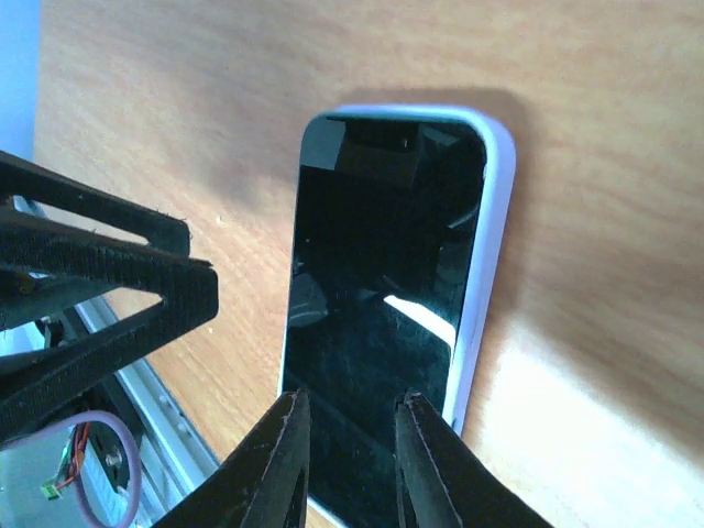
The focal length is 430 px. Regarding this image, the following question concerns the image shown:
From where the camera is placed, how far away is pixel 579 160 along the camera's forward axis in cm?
11.0

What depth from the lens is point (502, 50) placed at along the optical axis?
121 mm

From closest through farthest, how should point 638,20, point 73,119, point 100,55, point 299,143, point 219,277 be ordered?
point 638,20 < point 299,143 < point 219,277 < point 100,55 < point 73,119

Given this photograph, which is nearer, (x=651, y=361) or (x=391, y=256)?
(x=651, y=361)

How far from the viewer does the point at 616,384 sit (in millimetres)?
107

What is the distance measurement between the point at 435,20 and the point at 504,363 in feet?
0.353

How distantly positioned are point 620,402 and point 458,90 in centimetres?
9.7

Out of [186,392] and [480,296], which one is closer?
[480,296]

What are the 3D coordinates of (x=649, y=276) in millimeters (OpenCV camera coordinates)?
(71, 4, 101)

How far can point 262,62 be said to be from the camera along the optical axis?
19.3 centimetres

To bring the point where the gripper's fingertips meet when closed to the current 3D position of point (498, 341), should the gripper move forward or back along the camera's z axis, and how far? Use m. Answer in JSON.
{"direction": "forward", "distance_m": 0.032}

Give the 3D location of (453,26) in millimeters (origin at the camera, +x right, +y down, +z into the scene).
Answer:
(32, -71, 130)

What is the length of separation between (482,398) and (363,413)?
0.040 metres

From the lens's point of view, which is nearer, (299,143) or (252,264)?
(299,143)

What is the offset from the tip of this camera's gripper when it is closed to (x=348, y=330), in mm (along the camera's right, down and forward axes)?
(-1, -10, 53)

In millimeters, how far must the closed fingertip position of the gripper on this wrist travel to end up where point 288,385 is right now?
82

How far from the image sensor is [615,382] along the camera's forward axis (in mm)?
107

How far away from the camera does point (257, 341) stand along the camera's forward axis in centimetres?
20.8

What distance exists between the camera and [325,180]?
14.9cm

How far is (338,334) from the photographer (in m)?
0.152

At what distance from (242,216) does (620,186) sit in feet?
0.520

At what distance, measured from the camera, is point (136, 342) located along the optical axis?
0.379 feet

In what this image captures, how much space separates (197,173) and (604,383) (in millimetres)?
211

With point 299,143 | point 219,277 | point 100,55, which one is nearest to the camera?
point 299,143

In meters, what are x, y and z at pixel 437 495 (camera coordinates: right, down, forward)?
(0.013, 0.035, 0.064)

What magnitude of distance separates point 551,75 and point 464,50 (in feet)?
0.093

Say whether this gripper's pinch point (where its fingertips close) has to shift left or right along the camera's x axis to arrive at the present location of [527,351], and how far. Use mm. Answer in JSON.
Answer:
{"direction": "right", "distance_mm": 50}
